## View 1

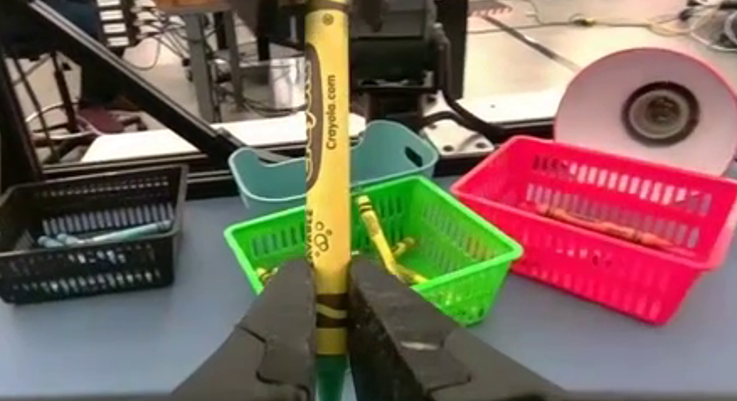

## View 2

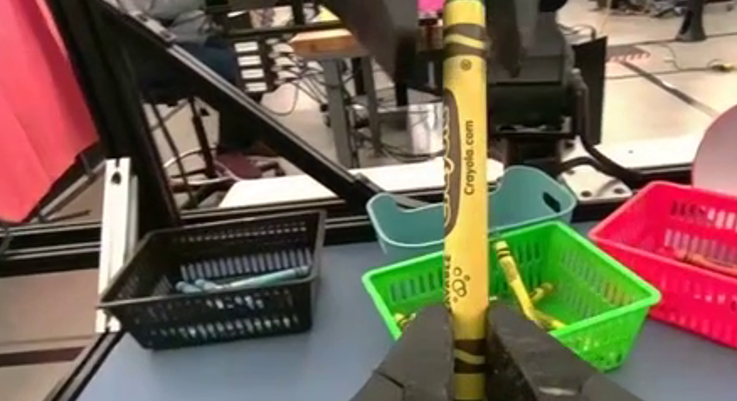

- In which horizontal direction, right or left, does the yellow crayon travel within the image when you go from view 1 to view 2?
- right
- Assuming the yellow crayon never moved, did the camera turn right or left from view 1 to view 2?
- left
